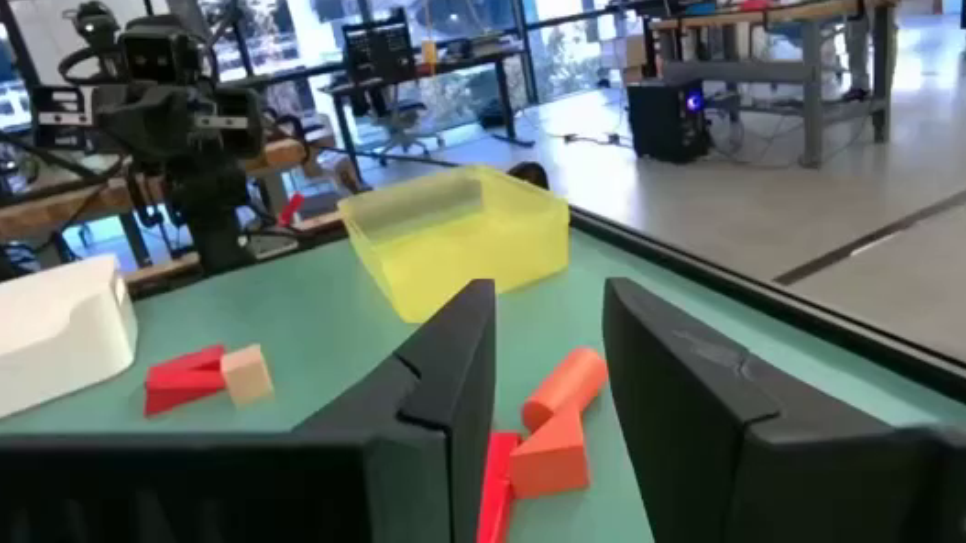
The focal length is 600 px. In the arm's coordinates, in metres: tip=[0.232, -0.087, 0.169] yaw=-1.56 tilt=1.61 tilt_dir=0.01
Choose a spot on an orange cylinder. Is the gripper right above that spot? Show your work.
Orange cylinder: pixel (569, 389)
Spot straight below the gripper: below the picture
Offset right in the picture ≈ 0.000 m
Offset up in the picture ≈ 0.211 m
Picture right, in the arm's axes = (cos(yaw), sin(yaw)) = (cos(-1.56), sin(-1.56)) = (0.011, -1.000)
Picture up, in the arm's axes = (-sin(yaw), cos(yaw)) = (1.000, 0.011)
Move = offset right × picture right + offset up × picture up = 0.000 × (0.011, -1.000) + 0.211 × (1.000, 0.011) = (0.211, 0.002) m
Target = tip + move = (0.232, -0.087) + (0.211, 0.002) = (0.443, -0.085) m
Length of the move = √(0.211² + 0.002²) = 0.211 m
Lined up (within 0.02 m)? 0.211 ≥ 0.02, so no
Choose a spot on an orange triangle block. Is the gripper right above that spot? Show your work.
Orange triangle block: pixel (548, 459)
Spot straight below the gripper: below the picture
Offset right in the picture ≈ -0.016 m
Offset up in the picture ≈ 0.158 m
Picture right, in the arm's axes = (cos(yaw), sin(yaw)) = (cos(-1.56), sin(-1.56)) = (0.011, -1.000)
Picture up, in the arm's axes = (-sin(yaw), cos(yaw)) = (1.000, 0.011)
Move = offset right × picture right + offset up × picture up = -0.016 × (0.011, -1.000) + 0.158 × (1.000, 0.011) = (0.158, 0.018) m
Target = tip + move = (0.232, -0.087) + (0.158, 0.018) = (0.390, -0.069) m
Length of the move = √(0.158² + 0.018²) = 0.159 m
Lined up (within 0.02 m)? 0.159 ≥ 0.02, so no
